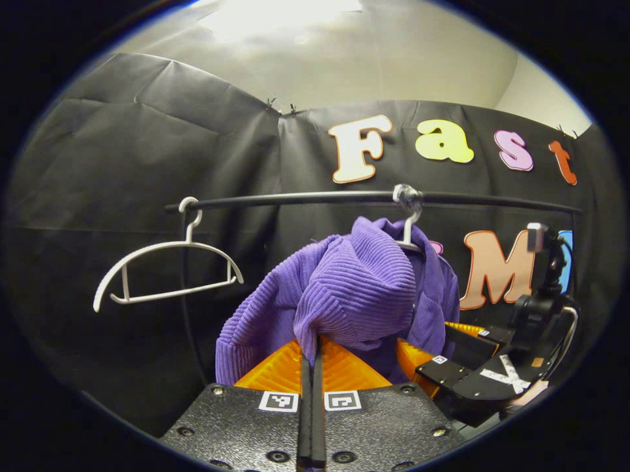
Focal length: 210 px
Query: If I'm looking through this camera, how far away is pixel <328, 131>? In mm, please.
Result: about 810 mm
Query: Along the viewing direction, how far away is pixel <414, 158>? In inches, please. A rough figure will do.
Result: about 25 in
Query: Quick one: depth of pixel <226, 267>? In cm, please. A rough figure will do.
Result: about 61 cm
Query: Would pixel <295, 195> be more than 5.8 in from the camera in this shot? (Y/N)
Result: Y
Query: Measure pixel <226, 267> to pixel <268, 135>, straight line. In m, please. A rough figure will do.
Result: about 0.64 m
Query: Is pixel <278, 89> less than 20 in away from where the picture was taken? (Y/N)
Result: N
